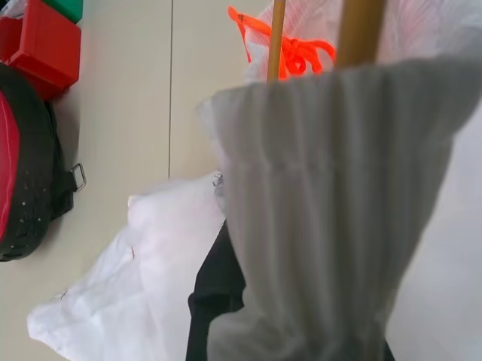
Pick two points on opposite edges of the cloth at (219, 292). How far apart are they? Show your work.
Real span ≈ 1.2 cm
Edge pixels: (194, 290), (241, 294)
Apparent span = √((241 − 194)² + (294 − 290)²) = 47 px
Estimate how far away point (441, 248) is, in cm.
16.4
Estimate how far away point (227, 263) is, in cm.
7.2
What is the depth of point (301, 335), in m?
0.062
